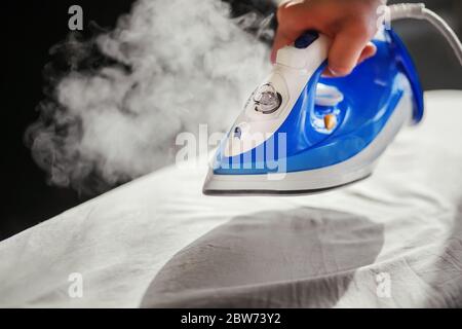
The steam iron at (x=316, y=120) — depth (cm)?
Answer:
95.3 centimetres
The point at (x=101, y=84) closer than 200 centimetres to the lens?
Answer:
Yes
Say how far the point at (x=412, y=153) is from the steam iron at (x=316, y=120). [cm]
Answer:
20.2 centimetres
